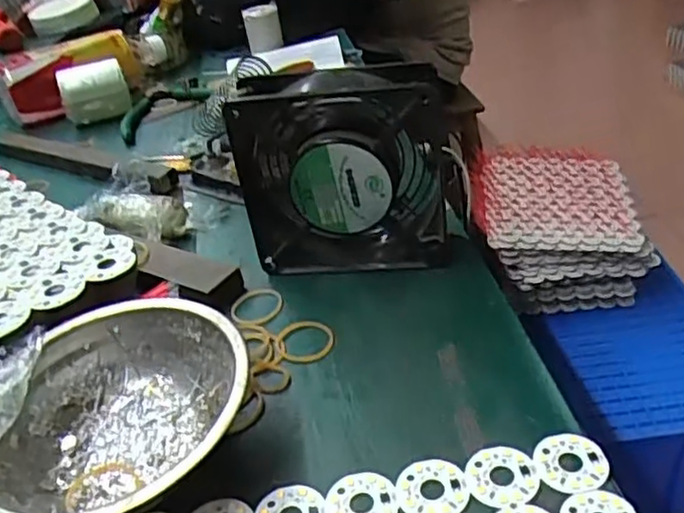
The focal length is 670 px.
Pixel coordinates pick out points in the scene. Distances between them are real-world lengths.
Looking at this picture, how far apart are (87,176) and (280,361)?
0.33 metres

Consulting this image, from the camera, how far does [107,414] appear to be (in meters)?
0.35

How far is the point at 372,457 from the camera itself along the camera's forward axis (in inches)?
11.97

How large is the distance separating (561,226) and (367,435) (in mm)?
783

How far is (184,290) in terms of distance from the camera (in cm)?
41.1

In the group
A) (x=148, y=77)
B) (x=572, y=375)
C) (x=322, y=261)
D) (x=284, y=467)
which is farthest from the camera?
(x=572, y=375)

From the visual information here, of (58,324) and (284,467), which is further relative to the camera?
(58,324)

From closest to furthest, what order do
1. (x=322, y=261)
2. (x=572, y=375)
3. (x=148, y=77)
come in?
(x=322, y=261), (x=148, y=77), (x=572, y=375)

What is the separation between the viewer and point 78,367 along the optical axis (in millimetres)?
353

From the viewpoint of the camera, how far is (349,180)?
0.39m

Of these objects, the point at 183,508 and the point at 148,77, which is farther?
the point at 148,77

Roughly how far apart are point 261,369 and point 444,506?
5.03 inches

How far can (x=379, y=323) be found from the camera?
0.39m

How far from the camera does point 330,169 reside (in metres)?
0.39

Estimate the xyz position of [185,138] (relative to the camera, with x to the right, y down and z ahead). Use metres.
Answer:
(-0.150, -0.114, 0.651)

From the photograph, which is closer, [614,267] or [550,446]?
[550,446]

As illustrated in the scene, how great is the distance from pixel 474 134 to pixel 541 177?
0.30 metres

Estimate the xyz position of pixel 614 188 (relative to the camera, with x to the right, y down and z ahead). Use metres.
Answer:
(0.445, -0.110, 1.072)

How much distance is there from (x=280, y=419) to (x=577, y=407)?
0.69m

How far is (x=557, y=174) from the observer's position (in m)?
1.11

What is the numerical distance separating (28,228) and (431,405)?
0.911 feet

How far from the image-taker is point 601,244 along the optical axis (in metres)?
0.99

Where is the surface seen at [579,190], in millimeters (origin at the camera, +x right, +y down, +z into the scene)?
(386, -107, 1070)
